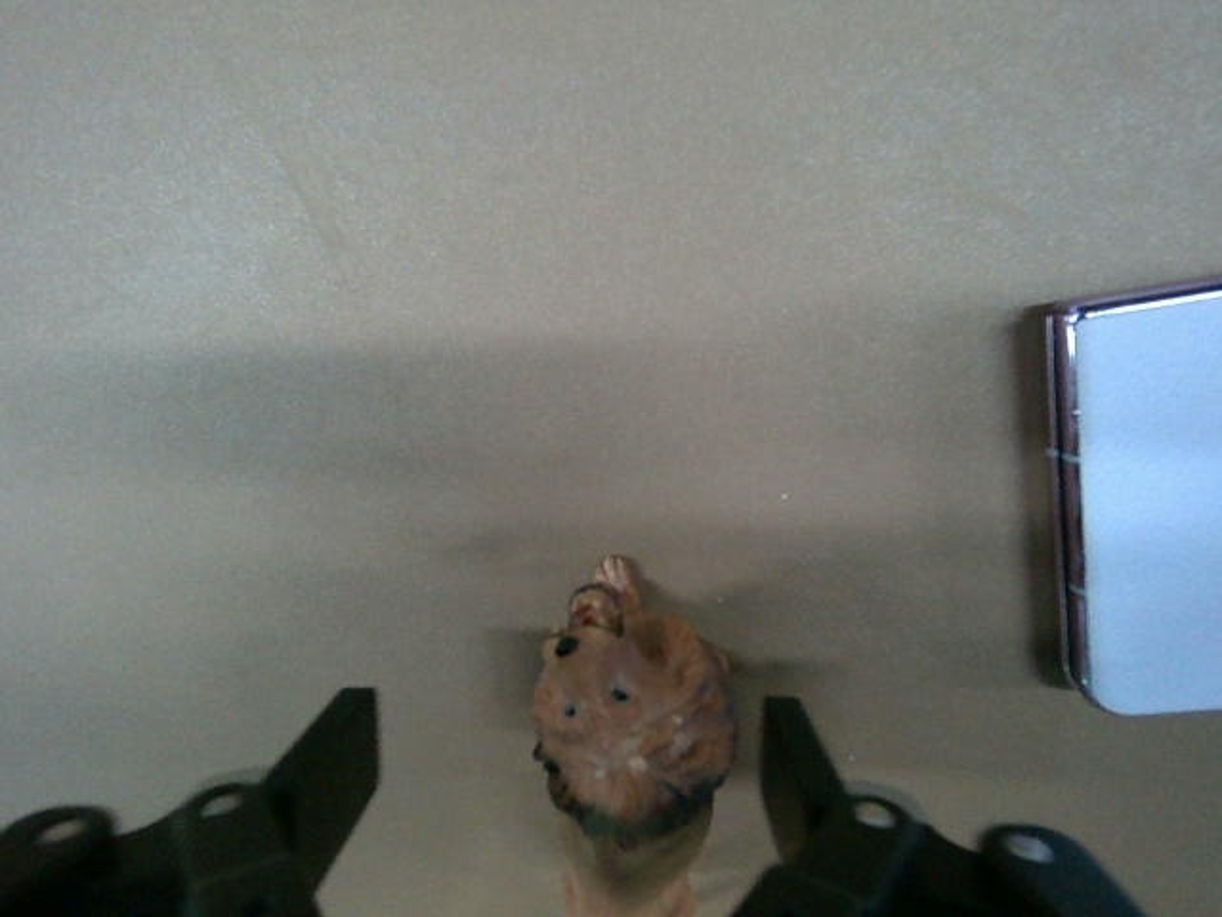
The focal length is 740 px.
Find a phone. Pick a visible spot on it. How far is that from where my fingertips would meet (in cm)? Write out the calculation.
Where the fingertips would meet: pixel (570, 746), depth ≈ 16.4 cm
Phone: pixel (1135, 358), depth ≈ 13.5 cm
Forward = object depth − fingertip depth = 13.5 − 16.4 = -2.9 cm
Right of the fingertips ≈ 10.6 cm
Down from the fingertips ≈ -8.2 cm
Total distance = √(forward² + right² + down²) = √((-2.9)² + 10.6² + (-8.2)²) = 13.7 cm
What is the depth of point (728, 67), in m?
0.143
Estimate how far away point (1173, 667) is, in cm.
14.6
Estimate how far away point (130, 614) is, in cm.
19.2
